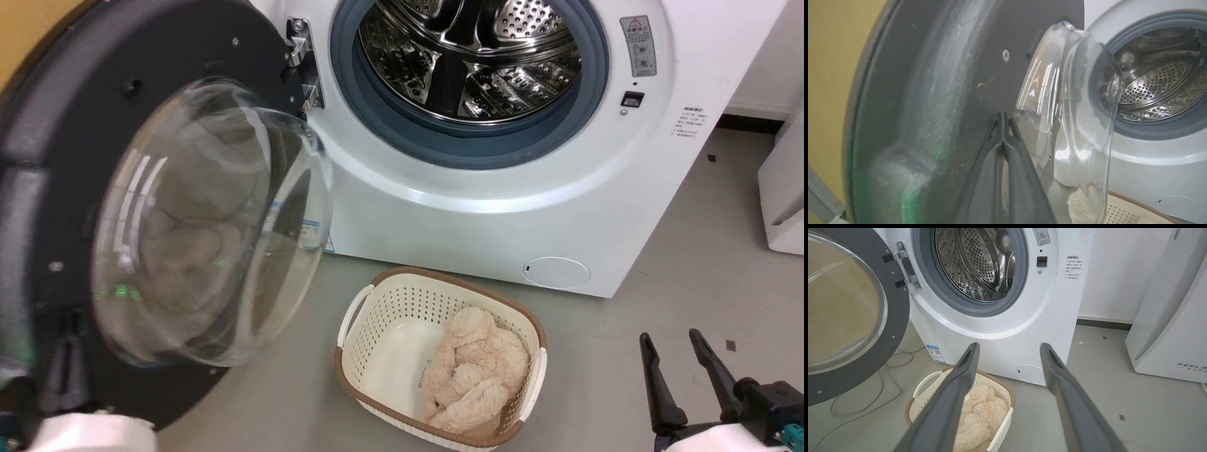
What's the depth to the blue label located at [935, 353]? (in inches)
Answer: 28.4 in
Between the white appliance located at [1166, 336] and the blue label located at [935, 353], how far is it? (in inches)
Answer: 35.5 in
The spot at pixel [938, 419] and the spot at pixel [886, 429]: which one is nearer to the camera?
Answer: The spot at pixel [938, 419]
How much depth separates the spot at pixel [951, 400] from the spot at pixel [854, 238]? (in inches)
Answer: 10.9 in
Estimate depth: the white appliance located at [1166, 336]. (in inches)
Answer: 19.2 in
